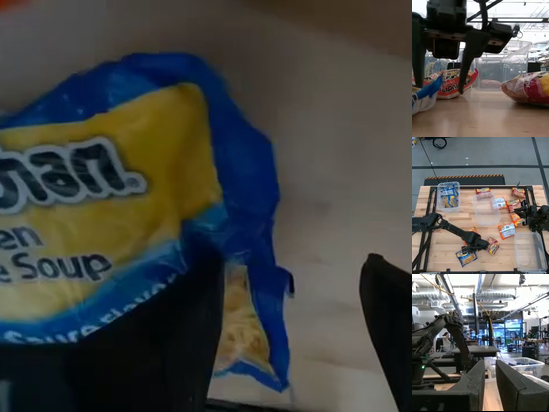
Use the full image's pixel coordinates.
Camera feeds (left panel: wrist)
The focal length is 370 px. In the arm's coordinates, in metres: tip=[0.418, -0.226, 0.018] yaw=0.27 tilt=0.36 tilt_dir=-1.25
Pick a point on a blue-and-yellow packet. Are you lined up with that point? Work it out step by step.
Blue-and-yellow packet: at (235, 247)
Where the gripper would land: (290, 218)
Offset right in the image ≈ -0.016 m
Offset up in the image ≈ 0.012 m (measured in the arm's xy plane; from this camera angle, the point appears below the landing spot)
Image right, in the arm's axes = (cos(yaw), sin(yaw)) = (cos(0.27), sin(0.27)) = (0.964, 0.267)
Image up, in the arm's axes = (-sin(yaw), cos(yaw)) = (-0.267, 0.964)
Move = offset right × image right + offset up × image up = -0.016 × (0.964, 0.267) + 0.012 × (-0.267, 0.964) = (-0.019, 0.007) m
Goal = tip + move = (0.418, -0.226) + (-0.019, 0.007) = (0.399, -0.219) m
Length of the move = √((-0.019)² + 0.007²) = 0.02025 m
Lined up (within 0.02 m)? 0.02025 ≥ 0.02, so no
